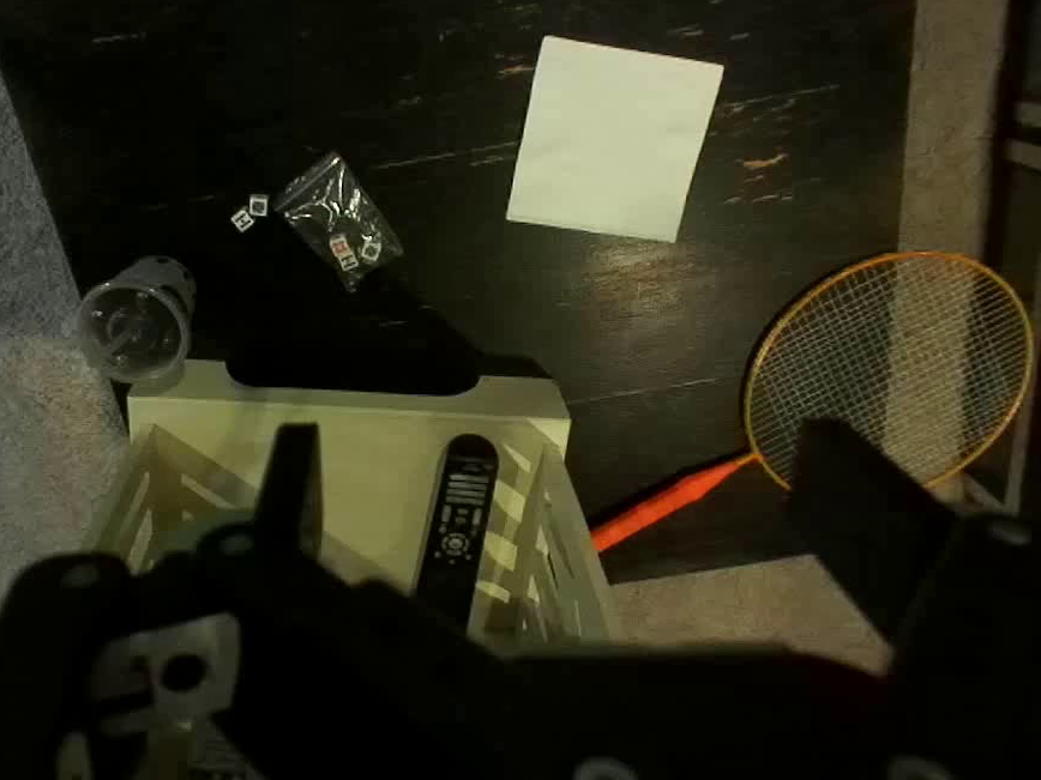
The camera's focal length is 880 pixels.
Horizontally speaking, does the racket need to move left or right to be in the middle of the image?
left
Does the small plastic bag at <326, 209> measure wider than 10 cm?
No
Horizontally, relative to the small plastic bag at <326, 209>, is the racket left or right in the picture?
right
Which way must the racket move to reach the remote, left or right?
left
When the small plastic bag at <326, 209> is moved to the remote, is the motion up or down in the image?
down
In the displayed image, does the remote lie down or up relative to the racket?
down
